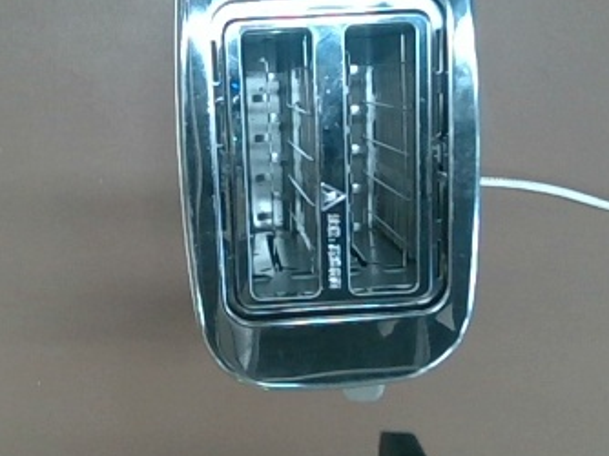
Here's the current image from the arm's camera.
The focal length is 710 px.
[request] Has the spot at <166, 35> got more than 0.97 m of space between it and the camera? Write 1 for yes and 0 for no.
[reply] 0
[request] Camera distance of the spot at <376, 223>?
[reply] ~0.475 m
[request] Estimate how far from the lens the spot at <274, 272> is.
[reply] ~0.417 m
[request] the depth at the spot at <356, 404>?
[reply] ~0.597 m
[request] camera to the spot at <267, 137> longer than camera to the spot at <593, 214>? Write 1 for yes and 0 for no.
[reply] 0
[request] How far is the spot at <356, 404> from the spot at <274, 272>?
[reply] ~0.224 m
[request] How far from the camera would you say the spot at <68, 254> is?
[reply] ~0.540 m
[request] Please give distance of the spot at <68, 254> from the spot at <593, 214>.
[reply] ~0.416 m
